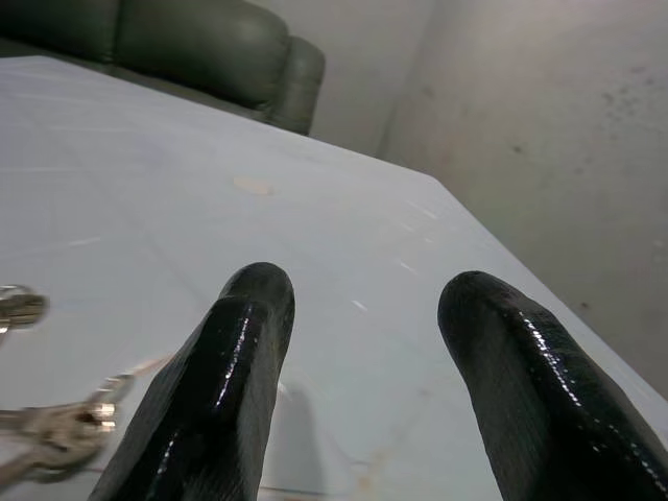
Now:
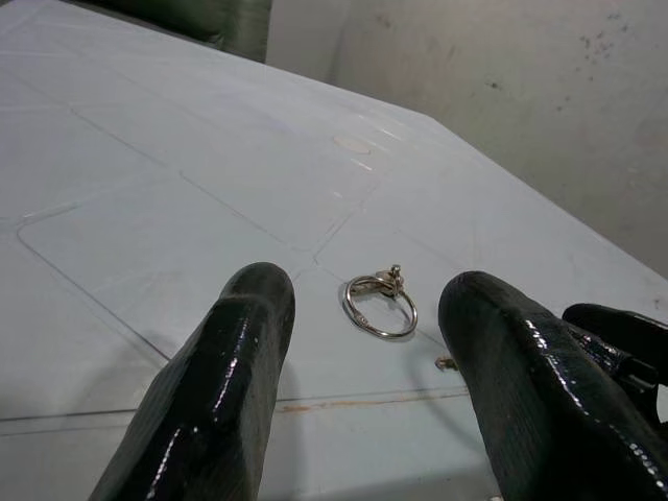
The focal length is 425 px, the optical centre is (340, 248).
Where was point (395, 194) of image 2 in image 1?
[246, 224]
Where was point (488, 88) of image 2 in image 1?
[512, 152]
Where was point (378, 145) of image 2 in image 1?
[305, 188]
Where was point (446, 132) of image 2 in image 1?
[439, 190]
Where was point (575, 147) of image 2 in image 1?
[595, 213]
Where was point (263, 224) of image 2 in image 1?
out of view
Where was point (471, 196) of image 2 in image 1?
[379, 242]
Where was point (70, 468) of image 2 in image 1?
out of view
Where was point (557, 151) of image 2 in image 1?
[576, 218]
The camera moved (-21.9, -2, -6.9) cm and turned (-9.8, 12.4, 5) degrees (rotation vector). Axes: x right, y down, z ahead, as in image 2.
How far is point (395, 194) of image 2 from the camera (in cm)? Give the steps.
Same point in image 1: (246, 224)
Lens distortion: small
Without the rotation = (246, 224) rotated by (9.8, -12.4, -5) degrees = (134, 158)
Disparity in x = 134 - 395 = -261 px
Pixels from centre = 134 - 340 = -206 px
Depth = (focal length × move right - pixels from centre × move ahead) / disparity = (425 × (-21.9) - (-206) × (-6.9)) / (-261) = (-9307.5 - 1421.4) / (-261) = -10728.9 / (-261) = 41.1 cm
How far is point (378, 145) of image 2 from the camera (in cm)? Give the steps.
Same point in image 1: (305, 188)
Lens distortion: small
Without the rotation = (305, 188) rotated by (9.8, -12.4, -5) degrees = (197, 114)
Disparity in x = 197 - 378 = -181 px
Pixels from centre = 197 - 340 = -143 px
Depth = (focal length × move right - pixels from centre × move ahead) / disparity = (425 × (-21.9) - (-143) × (-6.9)) / (-181) = (-9307.5 - 986.7) / (-181) = -10294.2 / (-181) = 56.9 cm
